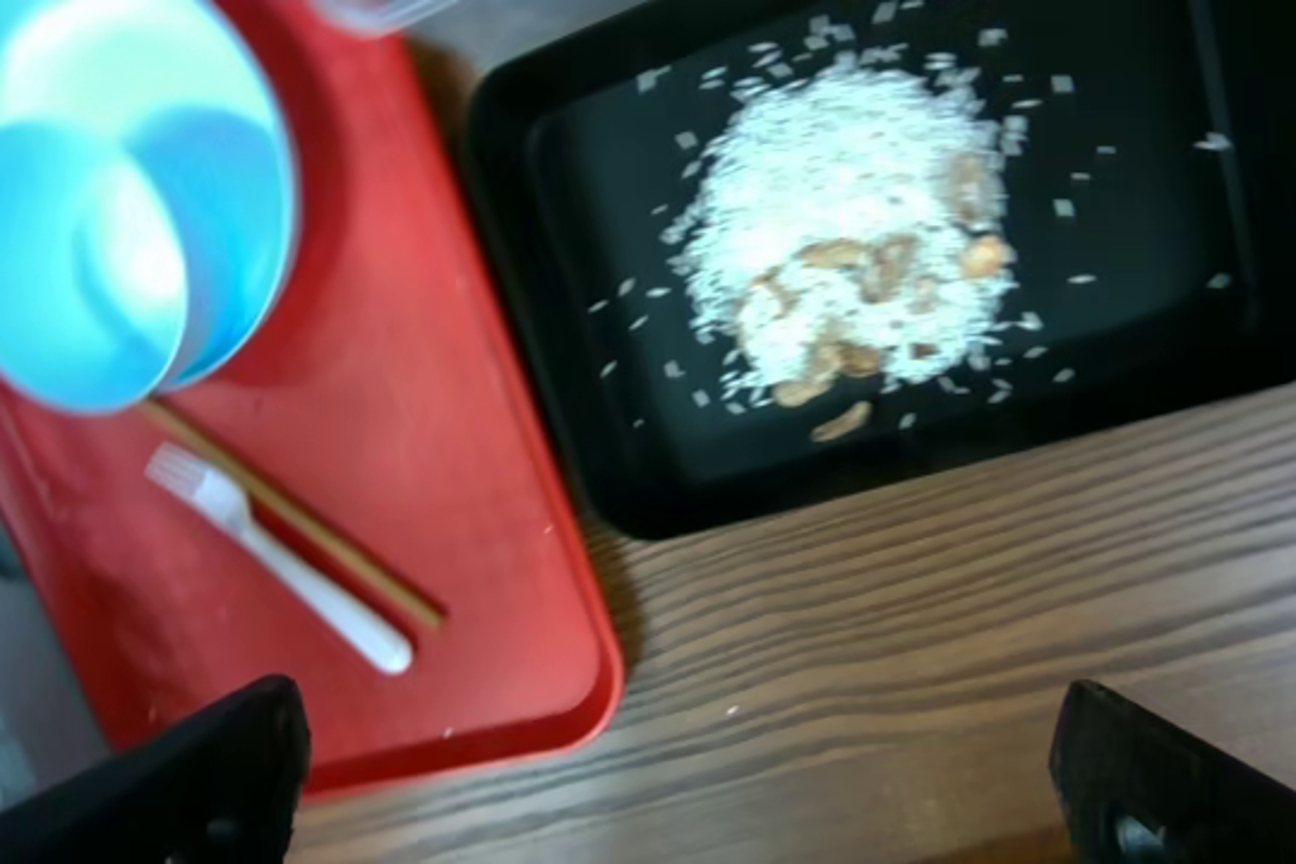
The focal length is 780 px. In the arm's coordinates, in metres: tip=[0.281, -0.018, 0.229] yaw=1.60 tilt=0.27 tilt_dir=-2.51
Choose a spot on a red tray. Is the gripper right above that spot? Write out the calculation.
Red tray: pixel (368, 404)
Going straight down, the gripper lands at: (771, 400)
Offset right in the image: about -0.184 m
Offset up in the image: about -0.009 m
Image right, in the arm's axes = (cos(yaw), sin(yaw)) = (cos(1.60), sin(1.60)) = (-0.029, 1.000)
Image up, in the arm's axes = (-sin(yaw), cos(yaw)) = (-1.000, -0.029)
Move = offset right * image right + offset up * image up = -0.184 * (-0.029, 1.000) + (-0.009) * (-1.000, -0.029) = (0.014, -0.184) m
Target = tip + move = (0.281, -0.018) + (0.014, -0.184) = (0.295, -0.202) m
Distance to move = sqrt(0.014^2 + (-0.184)^2) = 0.185 m
Lined up (within 0.02 m)? 0.185 >= 0.02, so no
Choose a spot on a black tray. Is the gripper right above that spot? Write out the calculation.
Black tray: pixel (1191, 70)
Going straight down, the gripper lands at: (771, 400)
Offset right in the image: about 0.143 m
Offset up in the image: about 0.123 m
Image right, in the arm's axes = (cos(yaw), sin(yaw)) = (cos(1.60), sin(1.60)) = (-0.029, 1.000)
Image up, in the arm's axes = (-sin(yaw), cos(yaw)) = (-1.000, -0.029)
Move = offset right * image right + offset up * image up = 0.143 * (-0.029, 1.000) + 0.123 * (-1.000, -0.029) = (-0.127, 0.139) m
Target = tip + move = (0.281, -0.018) + (-0.127, 0.139) = (0.154, 0.121) m
Distance to move = sqrt((-0.127)^2 + 0.139^2) = 0.188 m
Lined up (within 0.02 m)? 0.188 >= 0.02, so no
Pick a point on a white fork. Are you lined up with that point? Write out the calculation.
White fork: pixel (198, 483)
Going straight down, the gripper lands at: (771, 400)
Offset right in the image: about -0.279 m
Offset up in the image: about -0.051 m
Image right, in the arm's axes = (cos(yaw), sin(yaw)) = (cos(1.60), sin(1.60)) = (-0.029, 1.000)
Image up, in the arm's axes = (-sin(yaw), cos(yaw)) = (-1.000, -0.029)
Move = offset right * image right + offset up * image up = -0.279 * (-0.029, 1.000) + (-0.051) * (-1.000, -0.029) = (0.059, -0.278) m
Target = tip + move = (0.281, -0.018) + (0.059, -0.278) = (0.340, -0.296) m
Distance to move = sqrt(0.059^2 + (-0.278)^2) = 0.284 m
Lined up (within 0.02 m)? 0.284 >= 0.02, so no
